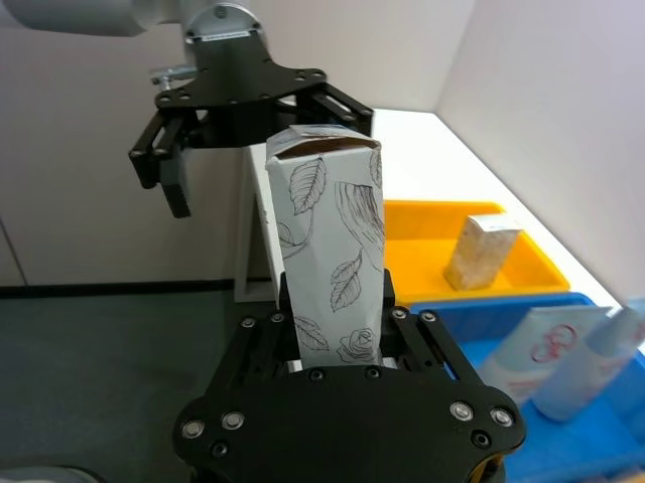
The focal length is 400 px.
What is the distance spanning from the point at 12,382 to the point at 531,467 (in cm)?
117.9

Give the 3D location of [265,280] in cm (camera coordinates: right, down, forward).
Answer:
(-20.2, 13.9, 136.5)

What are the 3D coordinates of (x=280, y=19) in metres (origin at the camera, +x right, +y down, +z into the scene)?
(-0.092, -0.468, 0.833)

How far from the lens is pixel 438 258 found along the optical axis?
1.909 feet

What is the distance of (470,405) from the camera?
10.9 cm

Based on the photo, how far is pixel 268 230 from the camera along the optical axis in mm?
588

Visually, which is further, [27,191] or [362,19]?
[27,191]

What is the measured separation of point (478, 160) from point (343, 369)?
2.766 ft

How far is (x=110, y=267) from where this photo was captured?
116.9cm

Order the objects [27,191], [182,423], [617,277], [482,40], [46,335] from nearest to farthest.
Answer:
[182,423], [617,277], [482,40], [27,191], [46,335]

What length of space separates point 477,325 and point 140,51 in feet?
2.631

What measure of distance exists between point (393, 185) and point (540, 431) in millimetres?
457

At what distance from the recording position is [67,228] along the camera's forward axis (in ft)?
3.427

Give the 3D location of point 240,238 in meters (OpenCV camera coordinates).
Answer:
(-0.253, -0.003, 1.195)

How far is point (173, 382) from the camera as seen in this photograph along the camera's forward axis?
1048 millimetres

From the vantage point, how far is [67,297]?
47.26 inches

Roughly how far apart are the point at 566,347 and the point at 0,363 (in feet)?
4.217

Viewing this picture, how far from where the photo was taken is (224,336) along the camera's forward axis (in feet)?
3.835

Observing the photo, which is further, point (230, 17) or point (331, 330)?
point (230, 17)

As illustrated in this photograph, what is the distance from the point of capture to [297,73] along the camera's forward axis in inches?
8.20

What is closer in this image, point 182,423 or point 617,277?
point 182,423

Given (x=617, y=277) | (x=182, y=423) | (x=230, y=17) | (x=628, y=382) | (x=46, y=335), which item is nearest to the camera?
(x=182, y=423)

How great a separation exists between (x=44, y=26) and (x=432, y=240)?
52.4 cm
